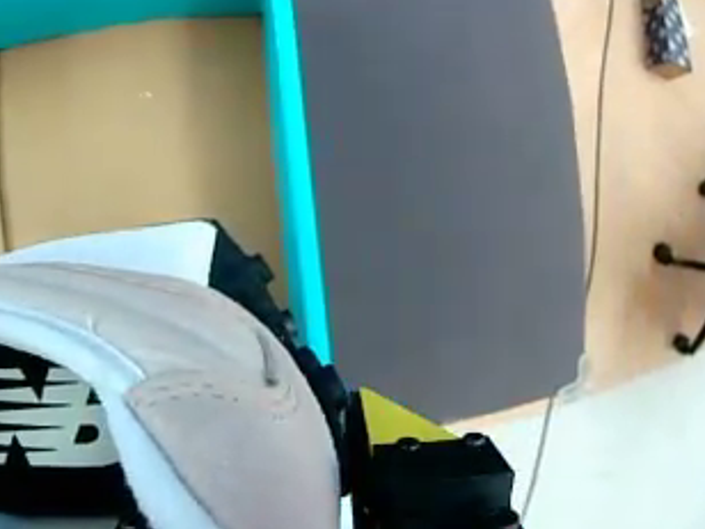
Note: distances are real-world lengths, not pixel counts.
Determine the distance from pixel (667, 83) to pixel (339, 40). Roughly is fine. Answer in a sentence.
The vector from pixel (667, 83) to pixel (339, 40) has a length of 140 cm.
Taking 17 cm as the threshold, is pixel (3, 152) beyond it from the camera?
Yes
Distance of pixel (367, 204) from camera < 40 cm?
Yes
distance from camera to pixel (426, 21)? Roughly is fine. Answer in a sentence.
Relative to the camera, pixel (426, 21) sits at a depth of 33 cm.
